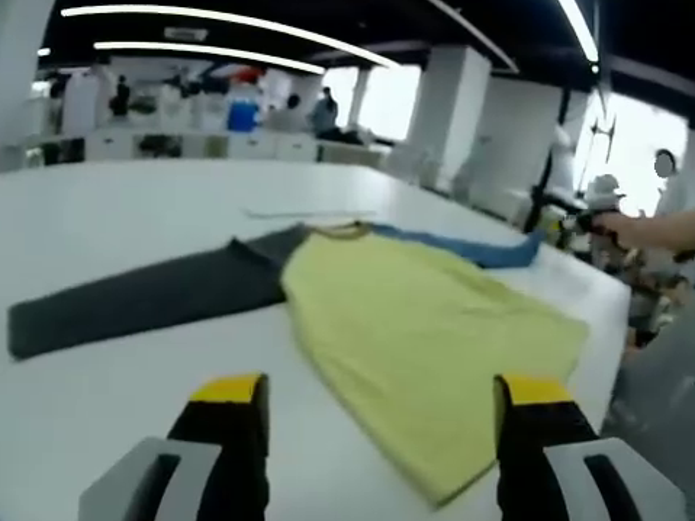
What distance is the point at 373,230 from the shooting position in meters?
0.57

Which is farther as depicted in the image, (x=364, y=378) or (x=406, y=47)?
(x=406, y=47)

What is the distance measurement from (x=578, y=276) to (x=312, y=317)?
619 mm

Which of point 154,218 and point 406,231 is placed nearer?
point 154,218

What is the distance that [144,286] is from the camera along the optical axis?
279 millimetres

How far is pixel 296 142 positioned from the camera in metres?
2.51

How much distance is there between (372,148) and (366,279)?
9.145ft

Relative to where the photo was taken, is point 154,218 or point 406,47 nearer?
point 154,218

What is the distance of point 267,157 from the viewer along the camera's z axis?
2.40 meters

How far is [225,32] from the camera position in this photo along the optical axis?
4.51 m

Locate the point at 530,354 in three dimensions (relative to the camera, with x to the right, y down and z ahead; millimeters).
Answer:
(201, 109, 290)

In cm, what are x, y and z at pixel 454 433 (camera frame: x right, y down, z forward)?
(7.6, 12.9, 19.3)

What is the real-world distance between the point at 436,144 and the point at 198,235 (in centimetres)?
449.2

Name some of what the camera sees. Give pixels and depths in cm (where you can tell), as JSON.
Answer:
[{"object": "grey sleeve", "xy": [142, 302], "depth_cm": 25.7}, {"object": "blue sleeve", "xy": [476, 247], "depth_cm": 59.8}, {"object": "white table", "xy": [79, 212]}]

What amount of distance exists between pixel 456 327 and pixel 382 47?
5.76 metres

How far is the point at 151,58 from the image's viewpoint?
4278 millimetres

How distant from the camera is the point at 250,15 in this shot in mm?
3727

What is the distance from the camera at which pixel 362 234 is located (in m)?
0.53
